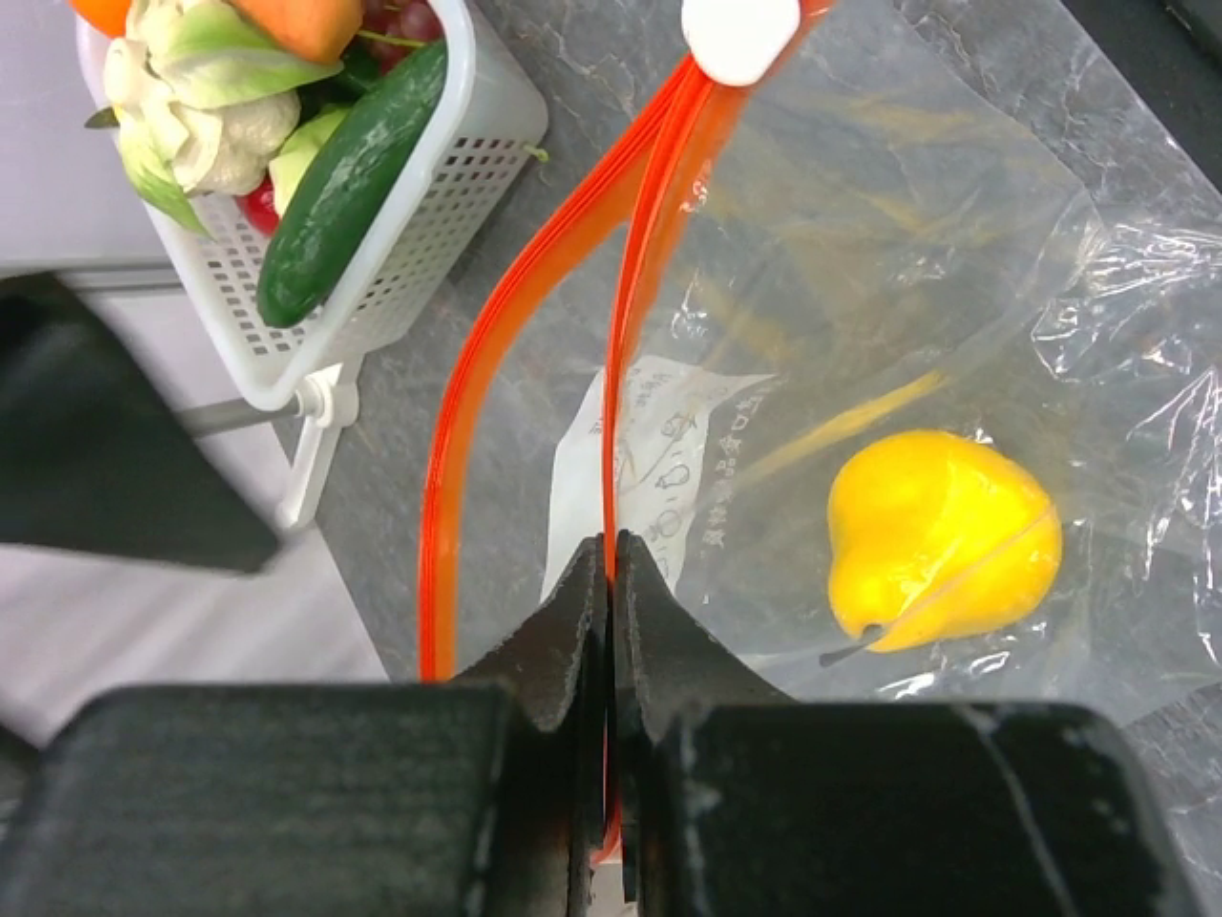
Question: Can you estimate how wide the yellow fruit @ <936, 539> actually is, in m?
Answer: 0.072

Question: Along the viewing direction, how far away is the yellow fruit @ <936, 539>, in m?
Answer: 0.233

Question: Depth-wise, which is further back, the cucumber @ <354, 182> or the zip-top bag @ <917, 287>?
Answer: cucumber

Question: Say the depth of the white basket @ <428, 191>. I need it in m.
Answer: 0.367

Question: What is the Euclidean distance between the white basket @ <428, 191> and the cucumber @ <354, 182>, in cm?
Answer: 3.5

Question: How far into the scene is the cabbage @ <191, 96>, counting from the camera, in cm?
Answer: 37.0

